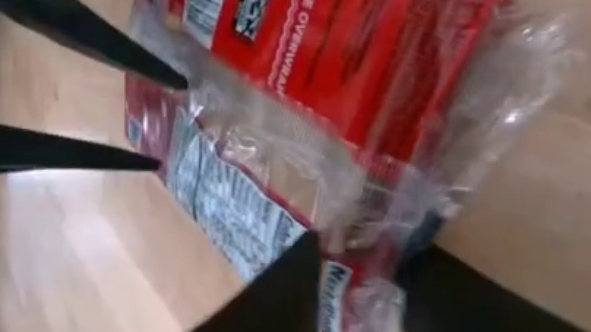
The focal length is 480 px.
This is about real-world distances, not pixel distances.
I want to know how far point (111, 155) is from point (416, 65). Approx. 108 millimetres.
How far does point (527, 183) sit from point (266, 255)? Approx. 77 millimetres.
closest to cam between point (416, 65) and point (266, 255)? Point (416, 65).
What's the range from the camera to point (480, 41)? Approx. 87 millimetres.
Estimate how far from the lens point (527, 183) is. Approx. 84 millimetres.
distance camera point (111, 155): Approx. 161 millimetres.
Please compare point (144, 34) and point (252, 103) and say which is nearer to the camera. Point (252, 103).
